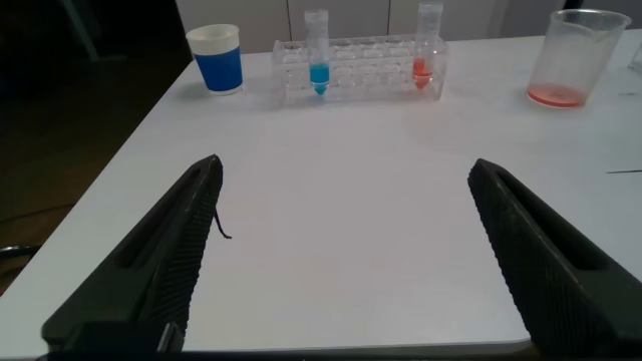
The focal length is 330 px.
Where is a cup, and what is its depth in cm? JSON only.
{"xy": [213, 39], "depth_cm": 45.4}
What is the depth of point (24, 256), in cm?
113.0
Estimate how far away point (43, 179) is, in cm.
167.2
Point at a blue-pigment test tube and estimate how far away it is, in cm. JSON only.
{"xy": [315, 15], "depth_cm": 41.3}
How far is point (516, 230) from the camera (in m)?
0.087
